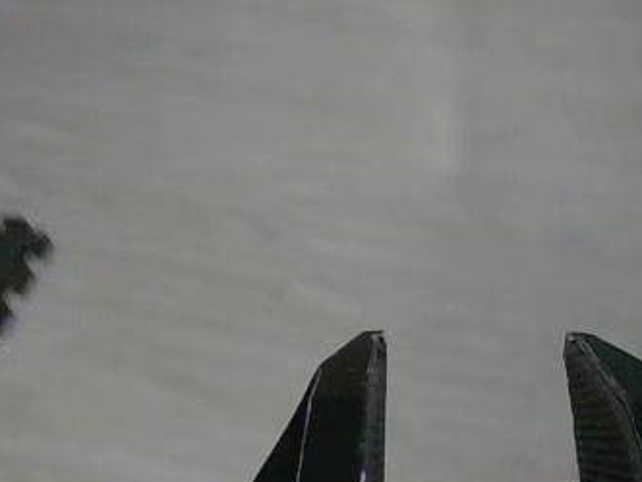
The surface at x=428, y=264 — depth in millimeters?

approx. 882mm

quick q: the surface at x=350, y=380 under 70mm from the cam?

nope

Estimate the distance from the camera to the surface at x=107, y=407. (in millimeters)

approx. 828mm

